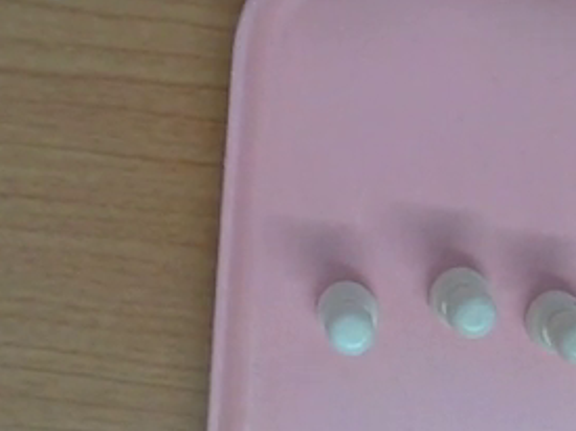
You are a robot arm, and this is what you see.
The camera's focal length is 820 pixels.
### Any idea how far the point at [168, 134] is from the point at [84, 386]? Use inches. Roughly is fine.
Estimated: 3 in.

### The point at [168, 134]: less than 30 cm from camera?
yes

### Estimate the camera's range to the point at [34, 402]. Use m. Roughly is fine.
0.22 m from the camera.

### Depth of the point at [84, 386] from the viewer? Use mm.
223 mm.

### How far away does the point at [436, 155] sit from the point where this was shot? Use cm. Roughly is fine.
Approximately 21 cm.

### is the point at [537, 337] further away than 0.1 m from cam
yes

